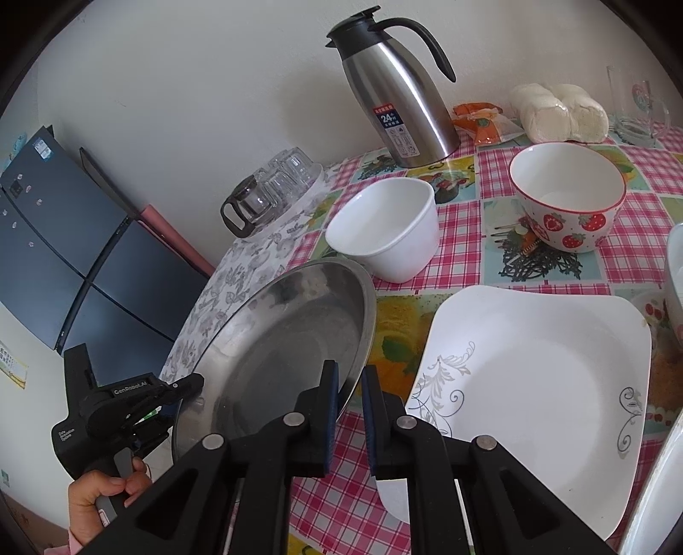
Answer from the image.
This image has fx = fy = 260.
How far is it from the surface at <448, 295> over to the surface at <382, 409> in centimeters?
16.5
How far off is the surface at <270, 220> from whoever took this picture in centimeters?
56.6
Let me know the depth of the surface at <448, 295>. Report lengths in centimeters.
22.3
